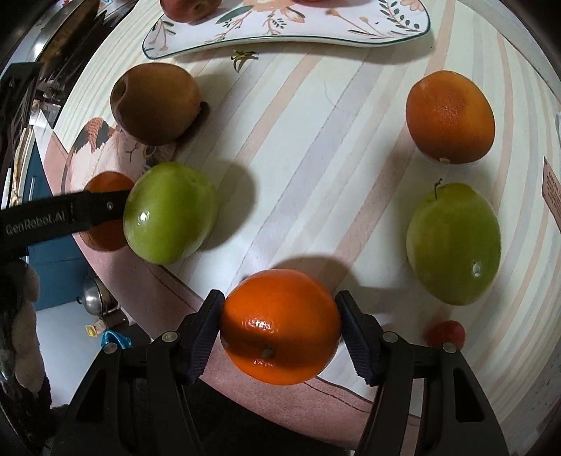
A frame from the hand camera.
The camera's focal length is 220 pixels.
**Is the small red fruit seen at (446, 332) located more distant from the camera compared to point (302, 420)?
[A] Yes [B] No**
[B] No

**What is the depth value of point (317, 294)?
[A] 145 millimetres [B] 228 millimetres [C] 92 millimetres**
[C] 92 millimetres

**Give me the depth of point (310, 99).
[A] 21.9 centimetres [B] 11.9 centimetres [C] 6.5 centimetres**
[B] 11.9 centimetres

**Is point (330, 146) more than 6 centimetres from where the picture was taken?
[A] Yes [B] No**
[A] Yes

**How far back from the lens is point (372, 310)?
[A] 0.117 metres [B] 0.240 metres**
[A] 0.117 metres

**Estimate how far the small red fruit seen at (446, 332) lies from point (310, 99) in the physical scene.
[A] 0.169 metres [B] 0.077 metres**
[A] 0.169 metres

